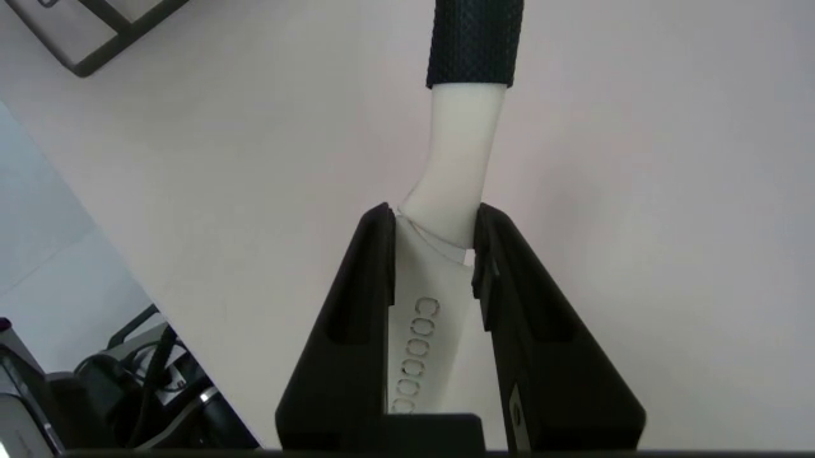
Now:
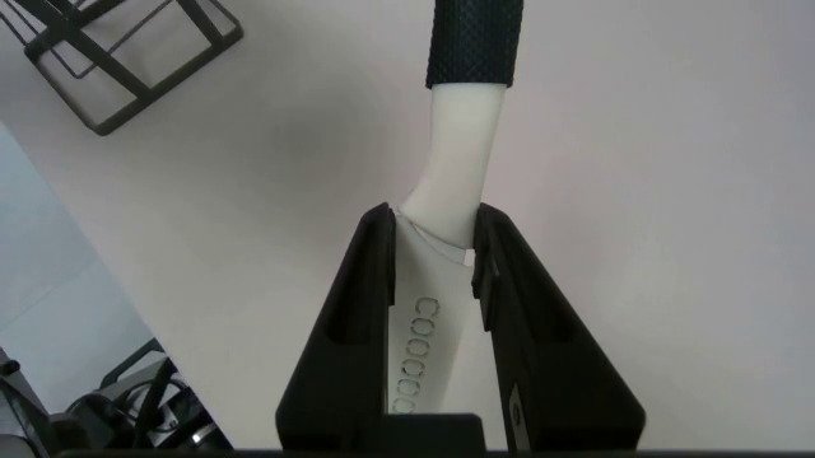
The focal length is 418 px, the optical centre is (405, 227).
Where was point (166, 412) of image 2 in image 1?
[173, 373]
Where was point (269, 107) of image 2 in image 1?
[264, 43]
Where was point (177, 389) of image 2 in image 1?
[183, 350]
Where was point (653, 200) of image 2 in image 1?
[690, 144]
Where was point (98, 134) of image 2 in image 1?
[78, 75]
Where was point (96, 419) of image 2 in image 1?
[104, 378]
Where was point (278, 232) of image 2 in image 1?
[277, 180]
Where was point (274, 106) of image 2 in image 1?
[269, 42]
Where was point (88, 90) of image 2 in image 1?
[61, 23]
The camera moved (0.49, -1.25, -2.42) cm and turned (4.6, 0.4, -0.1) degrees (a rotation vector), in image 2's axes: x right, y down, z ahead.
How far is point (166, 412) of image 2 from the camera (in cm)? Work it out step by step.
Match in image 1: (173, 373)
Lens distortion: small
With the camera's turn undone = (173, 373) rotated by (-4.6, -0.4, 0.1) degrees = (161, 412)
Shift in x = 161 - 166 = -5 px, too small to triangulate
Depth: about 79.3 cm
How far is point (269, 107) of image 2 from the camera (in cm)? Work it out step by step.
Match in image 1: (264, 43)
Lens distortion: small
With the camera's turn undone = (264, 43) rotated by (-4.6, -0.4, 0.1) degrees = (265, 81)
Shift in y = 81 - 107 = -26 px
Pixels from centre = 81 - 227 = -146 px
Depth = (focal length * move down - pixels from centre * move ahead) / shift = (418 * (-1.25) - (-146) * (-2.42)) / (-26) = (-522.5 - 353.32) / (-26) = -875.82 / (-26) = 33.7 cm
